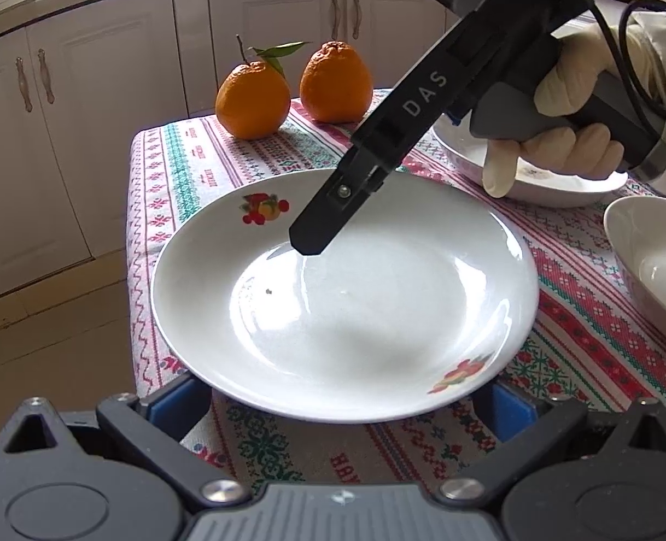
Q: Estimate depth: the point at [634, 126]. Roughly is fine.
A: 16 centimetres.
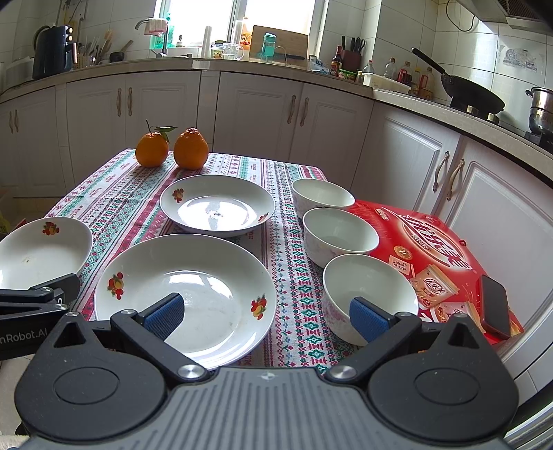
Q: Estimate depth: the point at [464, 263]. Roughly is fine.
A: 44 centimetres.
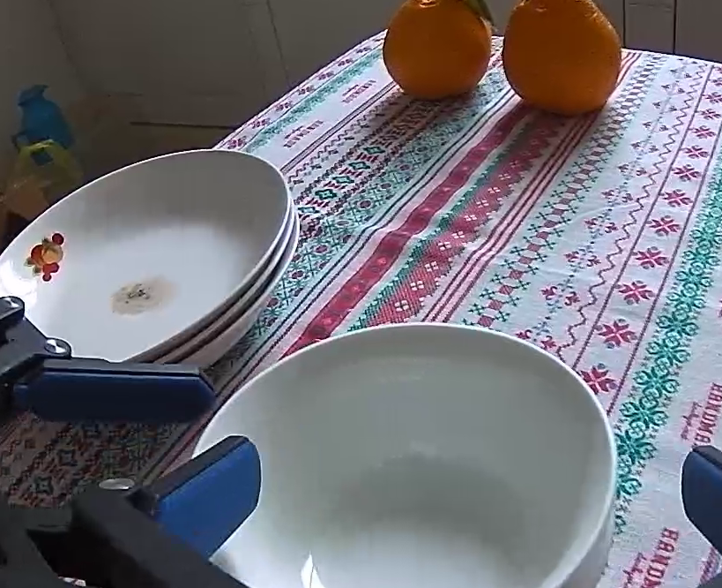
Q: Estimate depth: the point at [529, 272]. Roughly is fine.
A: 31 centimetres.
